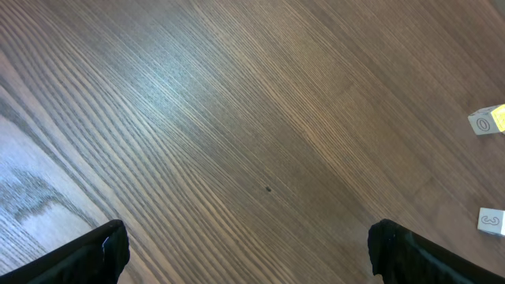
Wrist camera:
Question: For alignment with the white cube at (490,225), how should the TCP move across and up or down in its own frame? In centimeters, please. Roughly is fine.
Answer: 31 cm right and 17 cm down.

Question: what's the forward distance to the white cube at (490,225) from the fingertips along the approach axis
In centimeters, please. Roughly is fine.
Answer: About 18 cm.

